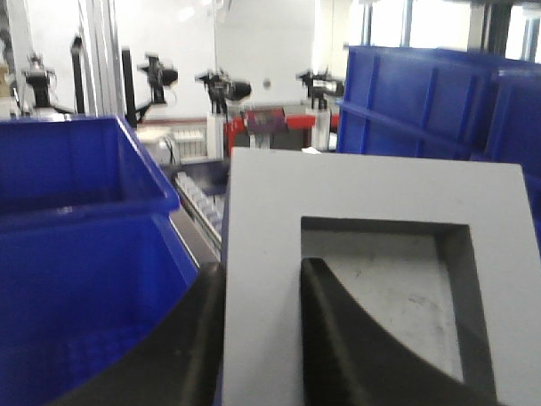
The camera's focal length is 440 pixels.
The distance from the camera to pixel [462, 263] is 12.0 cm.
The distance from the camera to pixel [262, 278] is 10.5 cm.
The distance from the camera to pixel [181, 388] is 6.6 cm.
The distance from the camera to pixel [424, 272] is 13.1 cm.
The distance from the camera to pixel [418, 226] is 12.5 cm.
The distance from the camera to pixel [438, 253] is 13.5 cm.
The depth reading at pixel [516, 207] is 12.2 cm.
